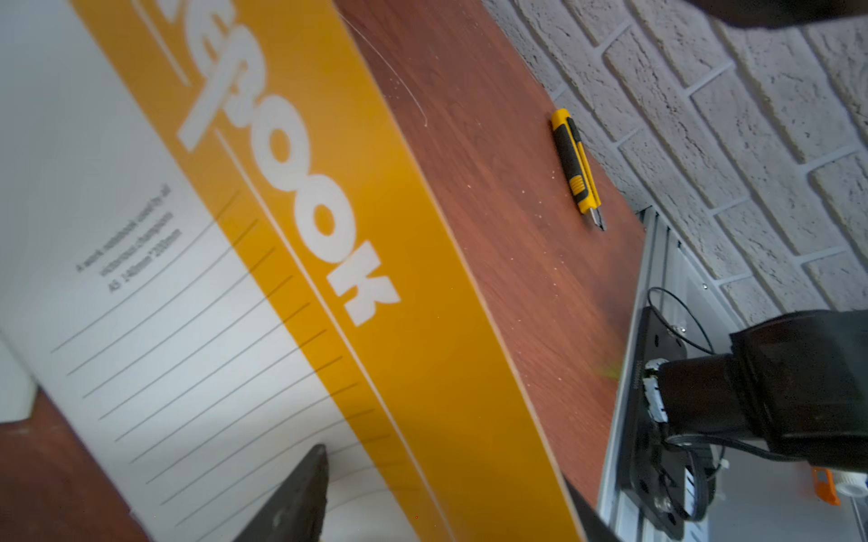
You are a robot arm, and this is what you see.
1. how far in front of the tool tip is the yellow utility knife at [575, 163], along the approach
30.1 cm
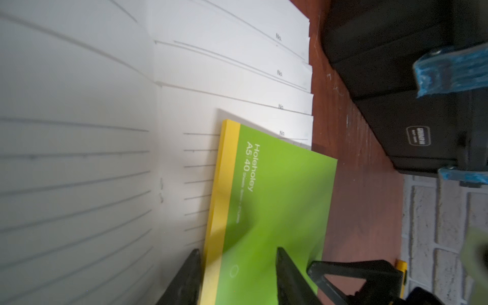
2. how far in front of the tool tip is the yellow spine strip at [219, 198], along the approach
1.2 cm
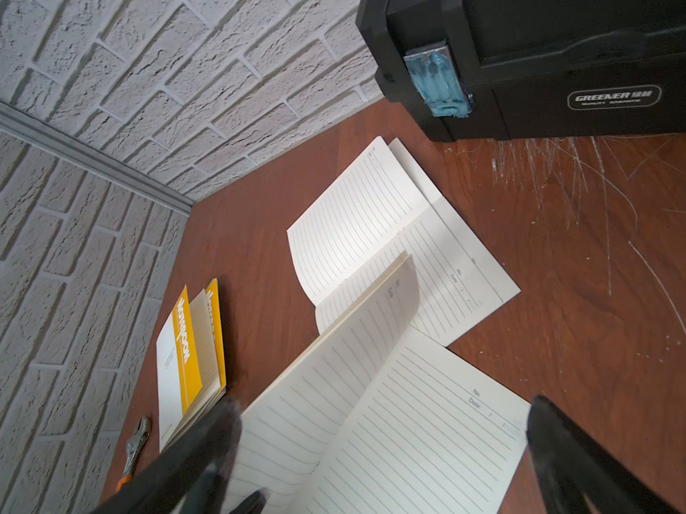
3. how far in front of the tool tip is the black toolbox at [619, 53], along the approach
15.6 cm
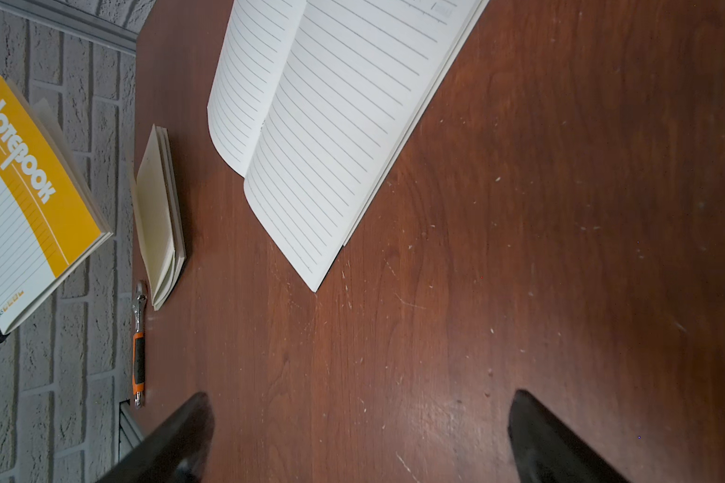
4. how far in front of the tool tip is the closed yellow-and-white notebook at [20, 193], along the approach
21.7 cm
